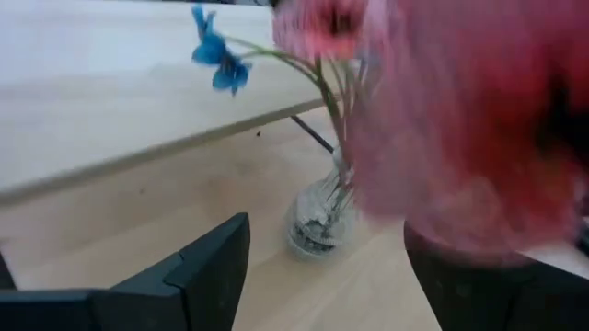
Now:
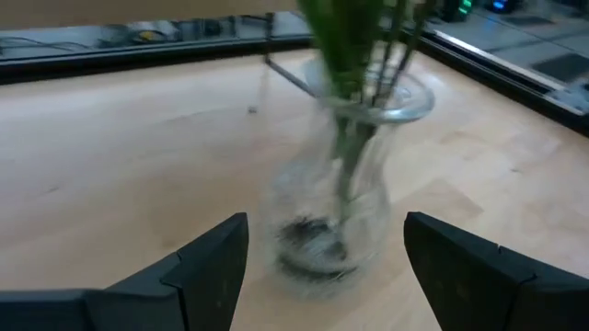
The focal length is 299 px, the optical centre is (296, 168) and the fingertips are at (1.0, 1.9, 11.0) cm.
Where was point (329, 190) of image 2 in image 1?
[331, 205]
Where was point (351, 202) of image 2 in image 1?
[338, 212]
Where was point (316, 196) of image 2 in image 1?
[324, 207]
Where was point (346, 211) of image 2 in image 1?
[336, 218]
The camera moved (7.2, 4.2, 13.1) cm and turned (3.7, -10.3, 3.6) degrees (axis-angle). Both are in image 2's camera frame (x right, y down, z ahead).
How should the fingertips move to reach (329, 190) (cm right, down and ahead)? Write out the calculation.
Same point in image 1: (331, 205)
Lens distortion: small
Without the rotation = (331, 205) rotated by (-3.7, 10.3, -3.6) degrees = (391, 223)
Parallax in x = 391 - 329 = 62 px
Pixels from centre = 391 - 296 = 95 px
Depth = (focal length * move right - pixels from centre * move ahead) / parallax = (299 * 7.2 - 95 * 13.1) / 62 = (2152.8 - 1244.5) / 62 = 908.3 / 62 = 14.6 cm
Right of the camera = (x - centre x) * depth / focal length = (329 - 296) * 14.6 / 299 = 1.6 cm
Down from the camera = (y - centre y) * depth / focal length = (190 - 168) * 14.6 / 299 = 1.1 cm
Offset = (right, down, depth) - fingertips = (1.6, 1.1, 14.6) - (1.0, 1.9, 11.0) = (0.6, -0.8, 3.6) cm
Would the fingertips close on that exact spot? no
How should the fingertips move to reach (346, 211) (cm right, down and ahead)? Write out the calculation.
Same point in image 1: (336, 218)
Lens distortion: small
Without the rotation = (336, 218) rotated by (-3.7, 10.3, -3.6) degrees = (398, 236)
Parallax in x = 398 - 346 = 52 px
Pixels from centre = 398 - 296 = 102 px
Depth = (focal length * move right - pixels from centre * move ahead) / parallax = (299 * 7.2 - 102 * 13.1) / 52 = (2152.8 - 1336.2) / 52 = 816.6 / 52 = 15.7 cm
Right of the camera = (x - centre x) * depth / focal length = (346 - 296) * 15.7 / 299 = 2.6 cm
Down from the camera = (y - centre y) * depth / focal length = (211 - 168) * 15.7 / 299 = 2.3 cm
Offset = (right, down, depth) - fingertips = (2.6, 2.3, 15.7) - (1.0, 1.9, 11.0) = (1.6, 0.4, 4.7) cm
Would the fingertips close on that exact spot? no
